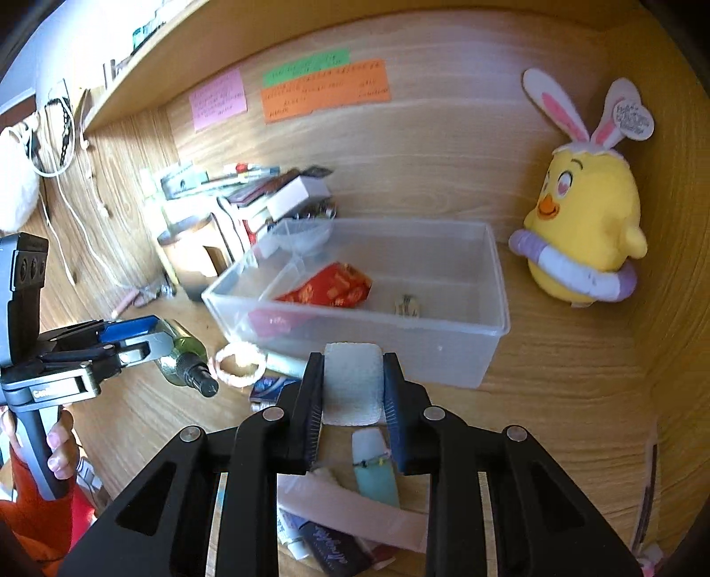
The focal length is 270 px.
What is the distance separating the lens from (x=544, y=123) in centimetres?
23.1

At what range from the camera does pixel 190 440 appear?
0.059 meters

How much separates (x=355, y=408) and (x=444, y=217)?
34.5cm

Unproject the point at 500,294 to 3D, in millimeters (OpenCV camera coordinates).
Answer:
(108, 0, 176)

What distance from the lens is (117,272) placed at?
0.383 m

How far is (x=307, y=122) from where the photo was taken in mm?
356

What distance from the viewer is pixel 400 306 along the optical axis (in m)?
0.275

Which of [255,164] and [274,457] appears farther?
[255,164]

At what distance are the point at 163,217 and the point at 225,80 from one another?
0.263 meters

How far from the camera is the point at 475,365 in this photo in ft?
0.596

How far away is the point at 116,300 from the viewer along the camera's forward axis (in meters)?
0.386

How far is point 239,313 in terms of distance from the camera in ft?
0.763

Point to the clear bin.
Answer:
(497, 329)

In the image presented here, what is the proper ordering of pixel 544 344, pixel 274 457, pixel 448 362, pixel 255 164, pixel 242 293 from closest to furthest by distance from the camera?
pixel 274 457 < pixel 448 362 < pixel 544 344 < pixel 242 293 < pixel 255 164

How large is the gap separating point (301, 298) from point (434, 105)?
11.72 inches

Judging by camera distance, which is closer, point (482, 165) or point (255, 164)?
point (482, 165)

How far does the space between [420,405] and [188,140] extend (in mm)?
615

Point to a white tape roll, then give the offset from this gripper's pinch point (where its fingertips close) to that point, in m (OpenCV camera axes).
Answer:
(353, 384), offset (0.000, -0.001, -0.024)

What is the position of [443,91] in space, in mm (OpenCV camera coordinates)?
(119, -259, 265)
